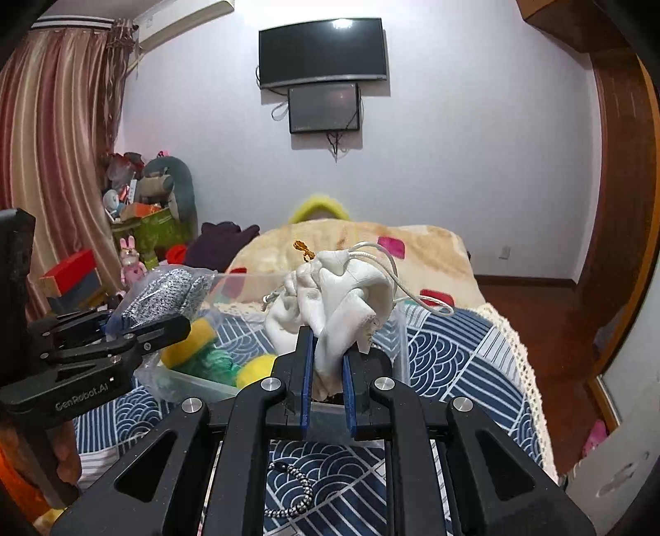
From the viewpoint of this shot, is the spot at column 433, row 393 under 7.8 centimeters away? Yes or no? no
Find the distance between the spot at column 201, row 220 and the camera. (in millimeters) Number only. 1705
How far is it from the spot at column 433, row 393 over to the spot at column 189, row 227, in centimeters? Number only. 185.4
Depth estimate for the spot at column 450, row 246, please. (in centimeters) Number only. 73.0
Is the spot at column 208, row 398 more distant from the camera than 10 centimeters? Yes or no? yes
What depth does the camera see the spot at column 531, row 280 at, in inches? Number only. 58.1
